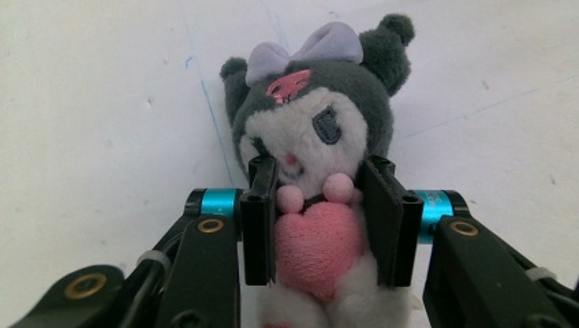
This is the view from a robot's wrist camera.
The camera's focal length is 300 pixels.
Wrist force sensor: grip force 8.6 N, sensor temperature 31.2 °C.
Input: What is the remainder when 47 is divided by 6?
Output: The remainder is 5
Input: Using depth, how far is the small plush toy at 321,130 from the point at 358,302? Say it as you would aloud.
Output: Four centimetres
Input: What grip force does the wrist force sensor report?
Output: The wrist force sensor reports a grip force of 8.6 N.
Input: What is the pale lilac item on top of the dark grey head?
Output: A fabric bow
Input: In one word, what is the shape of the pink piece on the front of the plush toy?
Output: Heart
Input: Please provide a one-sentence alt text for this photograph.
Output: A dark grey and white plush character with a pink heart sits between the black jaws of a gripper above a white surface.
